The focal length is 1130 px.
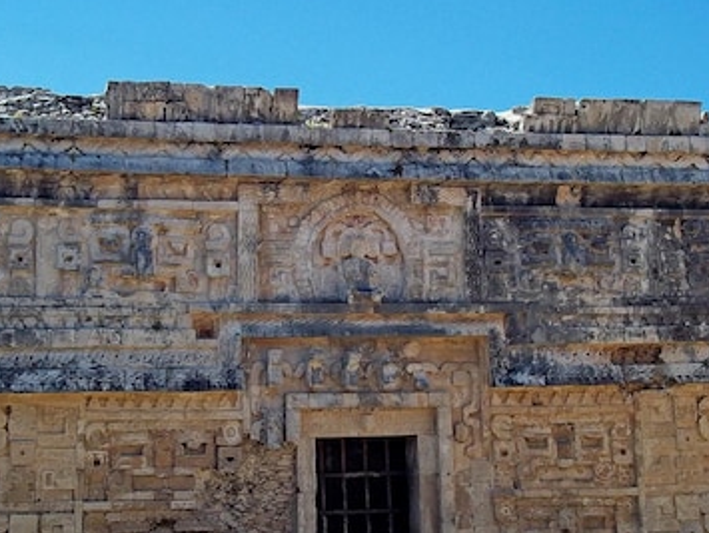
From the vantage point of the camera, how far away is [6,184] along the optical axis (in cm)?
1181

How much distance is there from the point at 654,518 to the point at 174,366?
217 inches

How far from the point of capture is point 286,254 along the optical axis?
40.4 feet

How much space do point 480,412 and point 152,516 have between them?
12.2ft

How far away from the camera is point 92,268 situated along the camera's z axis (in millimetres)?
11807

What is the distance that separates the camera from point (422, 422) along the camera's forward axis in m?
12.3

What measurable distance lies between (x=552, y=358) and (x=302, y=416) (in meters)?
2.87

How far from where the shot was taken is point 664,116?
13499 mm

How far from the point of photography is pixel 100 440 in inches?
453

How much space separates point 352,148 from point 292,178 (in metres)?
0.78

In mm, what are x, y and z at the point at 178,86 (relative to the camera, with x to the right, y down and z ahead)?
(-1928, -1969, 12341)

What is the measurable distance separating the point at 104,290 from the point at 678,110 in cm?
697

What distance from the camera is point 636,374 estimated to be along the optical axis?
1267 cm

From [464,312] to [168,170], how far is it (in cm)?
356

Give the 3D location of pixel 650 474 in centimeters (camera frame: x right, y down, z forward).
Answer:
(326, 230, 1258)

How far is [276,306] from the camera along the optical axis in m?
12.1

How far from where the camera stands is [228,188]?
1227 cm

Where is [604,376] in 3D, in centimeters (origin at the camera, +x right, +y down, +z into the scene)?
(275, 122, 1259)
